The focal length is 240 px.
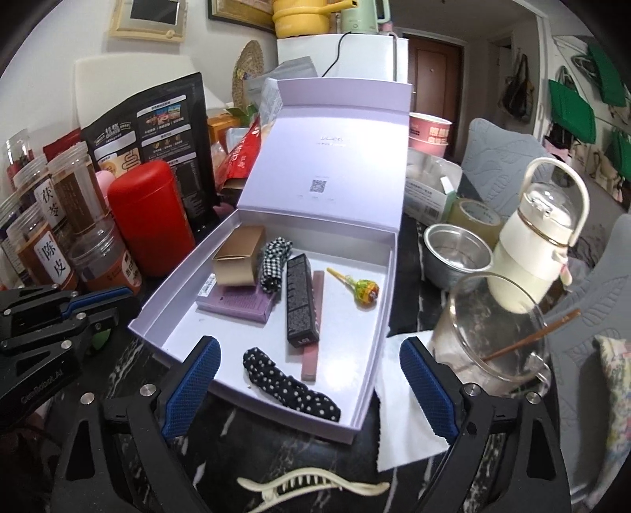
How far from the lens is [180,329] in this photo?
0.804 ft

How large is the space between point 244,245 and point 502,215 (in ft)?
1.745

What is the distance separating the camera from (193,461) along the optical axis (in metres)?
0.143

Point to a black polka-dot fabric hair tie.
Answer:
[292,389]

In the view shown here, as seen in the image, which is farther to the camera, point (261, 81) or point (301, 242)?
point (261, 81)

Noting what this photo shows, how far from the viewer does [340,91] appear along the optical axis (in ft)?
1.039

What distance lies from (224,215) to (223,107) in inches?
12.16

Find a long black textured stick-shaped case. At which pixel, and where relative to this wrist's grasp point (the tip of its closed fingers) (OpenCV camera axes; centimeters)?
(302,302), offset (-0.9, -0.5, 10.2)

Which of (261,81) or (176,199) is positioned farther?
(261,81)

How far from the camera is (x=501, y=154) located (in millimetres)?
456

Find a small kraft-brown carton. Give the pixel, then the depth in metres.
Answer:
(237, 257), 0.244 metres

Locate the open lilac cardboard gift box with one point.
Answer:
(379, 300)

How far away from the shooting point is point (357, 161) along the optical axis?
0.996 feet

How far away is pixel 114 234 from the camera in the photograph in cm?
22.8

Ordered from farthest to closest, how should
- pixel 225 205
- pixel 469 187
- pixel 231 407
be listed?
pixel 469 187
pixel 225 205
pixel 231 407

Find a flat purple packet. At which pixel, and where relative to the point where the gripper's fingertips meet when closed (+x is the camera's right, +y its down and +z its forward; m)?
(241, 306), offset (-0.075, 0.003, 0.120)

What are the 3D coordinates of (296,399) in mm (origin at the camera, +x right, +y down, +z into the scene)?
(-11, 100, 168)

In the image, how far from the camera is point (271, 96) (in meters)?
0.430

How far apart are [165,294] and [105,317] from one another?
124mm

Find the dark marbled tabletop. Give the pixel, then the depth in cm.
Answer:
(300, 446), 16.1 cm

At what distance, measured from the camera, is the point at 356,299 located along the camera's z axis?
0.886 ft

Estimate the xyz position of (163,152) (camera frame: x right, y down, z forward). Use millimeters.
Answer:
(-232, -186, 301)

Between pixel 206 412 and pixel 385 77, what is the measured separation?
3.414 ft
